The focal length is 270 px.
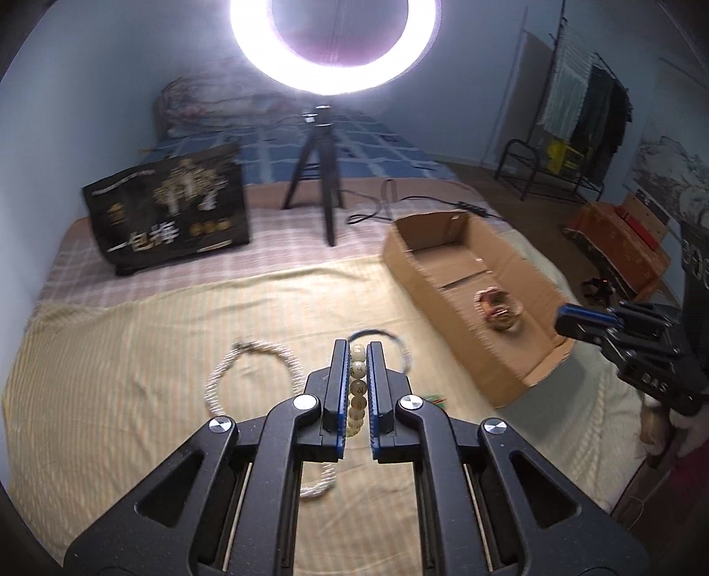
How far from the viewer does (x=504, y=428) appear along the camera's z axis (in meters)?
0.061

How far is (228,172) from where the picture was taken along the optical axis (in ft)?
0.988

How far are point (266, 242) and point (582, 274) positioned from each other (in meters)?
1.515

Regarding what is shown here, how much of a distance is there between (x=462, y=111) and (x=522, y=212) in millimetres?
843

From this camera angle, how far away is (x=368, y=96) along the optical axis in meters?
1.388

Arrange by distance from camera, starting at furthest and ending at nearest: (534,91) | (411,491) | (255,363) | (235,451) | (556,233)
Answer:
(534,91) → (556,233) → (255,363) → (411,491) → (235,451)

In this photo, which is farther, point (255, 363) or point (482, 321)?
point (482, 321)

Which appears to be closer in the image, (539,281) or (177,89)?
(539,281)

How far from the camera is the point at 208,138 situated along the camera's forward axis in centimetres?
78.2

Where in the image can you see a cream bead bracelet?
[357, 386]

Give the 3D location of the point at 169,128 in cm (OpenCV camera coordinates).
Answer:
(-72.1, -58.8, 75.4)

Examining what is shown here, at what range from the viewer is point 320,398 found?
0.272 feet

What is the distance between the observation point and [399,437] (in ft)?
0.219

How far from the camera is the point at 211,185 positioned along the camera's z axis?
0.301 meters

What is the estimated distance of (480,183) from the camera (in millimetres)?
1672

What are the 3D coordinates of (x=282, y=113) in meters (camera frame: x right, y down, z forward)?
(-0.289, -0.663, 0.913)

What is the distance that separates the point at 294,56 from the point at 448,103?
5.748ft

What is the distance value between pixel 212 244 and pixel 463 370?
0.357 meters
